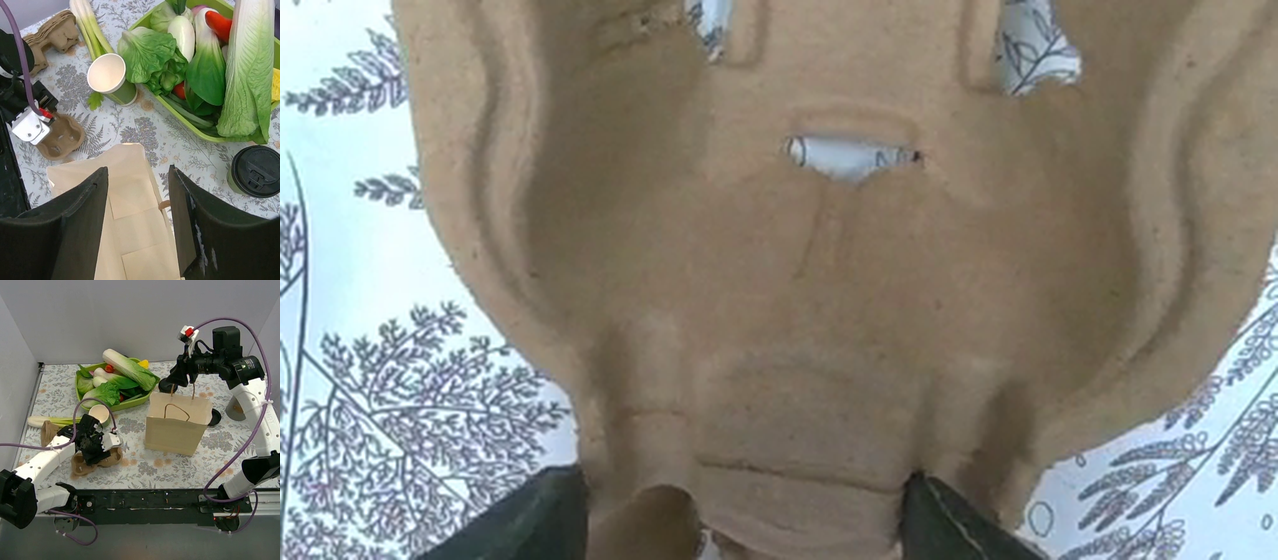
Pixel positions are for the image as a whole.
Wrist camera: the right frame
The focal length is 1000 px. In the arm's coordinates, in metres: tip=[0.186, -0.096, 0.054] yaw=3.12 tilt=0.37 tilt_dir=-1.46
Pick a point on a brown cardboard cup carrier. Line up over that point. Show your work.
Brown cardboard cup carrier: at (849, 143)
Going straight down, the gripper lands at: (743, 497)
Error right in the picture ≈ 0.015 m
Error up in the picture ≈ 0.045 m
Picture right, in the arm's axes = (cos(yaw), sin(yaw)) = (cos(3.12), sin(3.12)) = (-1.000, 0.022)
Picture up, in the arm's axes = (-sin(yaw), cos(yaw)) = (-0.022, -1.000)
Move = error right × picture right + error up × picture up = 0.015 × (-1.000, 0.022) + 0.045 × (-0.022, -1.000) = (-0.016, -0.045) m
New position = tip + move = (0.186, -0.096) + (-0.016, -0.045) = (0.170, -0.141) m
Distance to move = √((-0.016)² + (-0.045)²) = 0.048 m
Lined up to begin with (within 0.02 m)? 0.048 ≥ 0.02, so no
